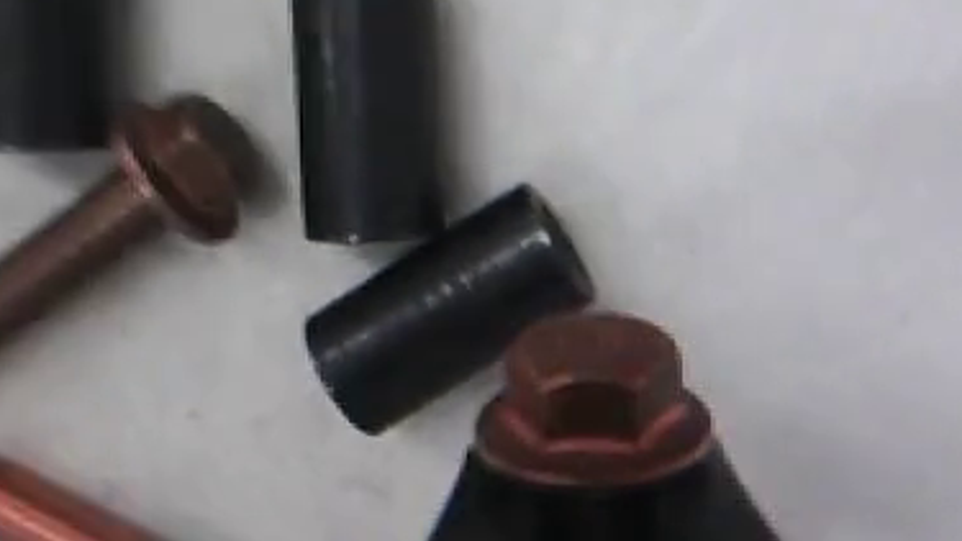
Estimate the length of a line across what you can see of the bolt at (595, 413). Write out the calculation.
Physical size ≈ 1.4 cm
Endpoints: (595, 314), (595, 491)
Apparent size = 491 - 314 = 177 px
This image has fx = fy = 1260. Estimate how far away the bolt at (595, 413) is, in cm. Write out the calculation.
Distance = focal length × physical size / apparent size = 1260 × 1.4 / 177 = 10.0 cm
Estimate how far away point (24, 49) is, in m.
0.140
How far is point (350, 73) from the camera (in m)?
0.141
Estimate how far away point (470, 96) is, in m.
0.157
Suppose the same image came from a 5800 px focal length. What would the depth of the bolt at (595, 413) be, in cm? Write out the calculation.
Distance = focal length × physical size / apparent size = 5800 × 1.4 / 177 = 45.9 cm
